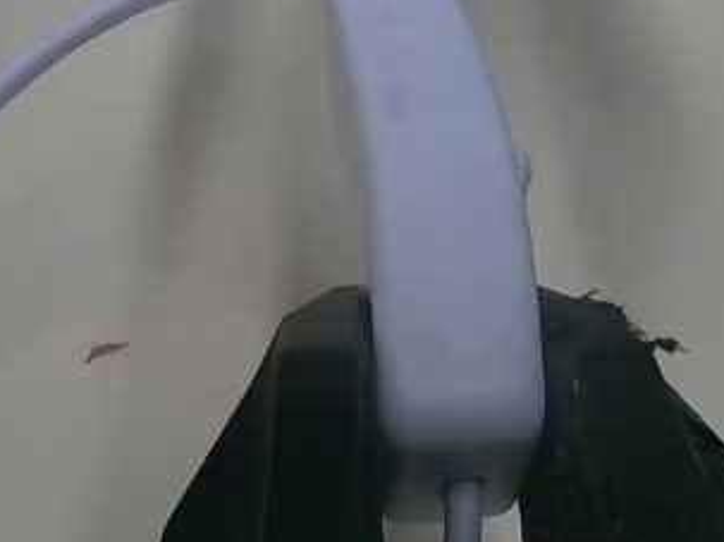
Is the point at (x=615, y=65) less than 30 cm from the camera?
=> yes
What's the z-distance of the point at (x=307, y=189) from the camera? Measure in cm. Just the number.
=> 18.5
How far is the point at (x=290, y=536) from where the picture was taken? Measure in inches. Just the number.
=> 2.5
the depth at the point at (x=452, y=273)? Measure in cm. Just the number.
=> 7.7
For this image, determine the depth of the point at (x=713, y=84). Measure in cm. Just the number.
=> 20.0
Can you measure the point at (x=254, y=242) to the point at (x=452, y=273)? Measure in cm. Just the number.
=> 10.4
